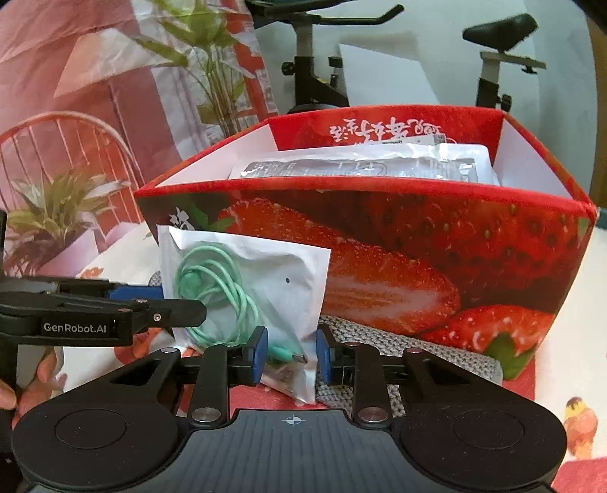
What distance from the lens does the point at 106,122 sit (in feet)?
1.340

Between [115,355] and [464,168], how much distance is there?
37.0 cm

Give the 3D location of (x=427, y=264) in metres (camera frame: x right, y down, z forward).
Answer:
(0.061, 0.000, 0.118)

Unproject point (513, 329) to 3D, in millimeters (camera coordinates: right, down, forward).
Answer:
(116, 34, 111)

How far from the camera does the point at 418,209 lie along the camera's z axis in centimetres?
10.4

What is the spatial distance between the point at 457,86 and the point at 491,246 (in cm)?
104.4

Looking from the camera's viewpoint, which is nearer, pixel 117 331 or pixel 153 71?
pixel 117 331

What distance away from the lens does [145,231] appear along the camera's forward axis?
1.583 feet

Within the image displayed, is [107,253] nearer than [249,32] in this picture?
Yes

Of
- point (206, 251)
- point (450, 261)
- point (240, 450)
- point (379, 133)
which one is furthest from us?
point (379, 133)

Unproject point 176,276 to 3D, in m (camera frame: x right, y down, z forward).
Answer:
(-0.085, 0.009, 0.196)

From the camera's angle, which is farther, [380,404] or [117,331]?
[117,331]

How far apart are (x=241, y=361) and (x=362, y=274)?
0.075 metres

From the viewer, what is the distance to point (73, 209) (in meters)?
0.396

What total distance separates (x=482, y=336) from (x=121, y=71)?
0.675 m

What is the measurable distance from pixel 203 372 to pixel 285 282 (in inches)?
3.16

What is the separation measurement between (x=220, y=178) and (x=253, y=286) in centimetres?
17.2

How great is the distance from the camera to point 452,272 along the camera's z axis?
113 millimetres

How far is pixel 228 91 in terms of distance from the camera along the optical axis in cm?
63.7

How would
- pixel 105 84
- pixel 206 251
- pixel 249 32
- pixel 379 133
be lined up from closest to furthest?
1. pixel 206 251
2. pixel 379 133
3. pixel 105 84
4. pixel 249 32

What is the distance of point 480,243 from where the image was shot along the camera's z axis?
3.84 inches

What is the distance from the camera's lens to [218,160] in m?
0.288

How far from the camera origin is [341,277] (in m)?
0.150
